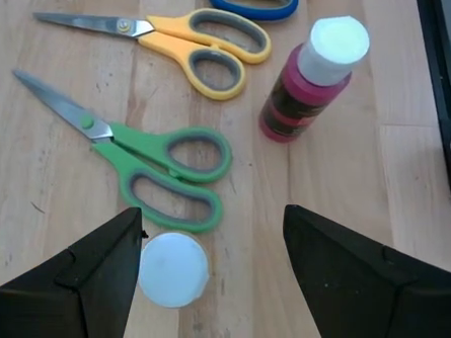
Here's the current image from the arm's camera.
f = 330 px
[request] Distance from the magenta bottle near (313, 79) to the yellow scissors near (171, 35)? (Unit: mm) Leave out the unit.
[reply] 133
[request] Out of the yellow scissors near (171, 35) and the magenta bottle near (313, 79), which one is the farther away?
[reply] yellow scissors
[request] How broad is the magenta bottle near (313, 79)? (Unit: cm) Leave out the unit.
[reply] 3.2
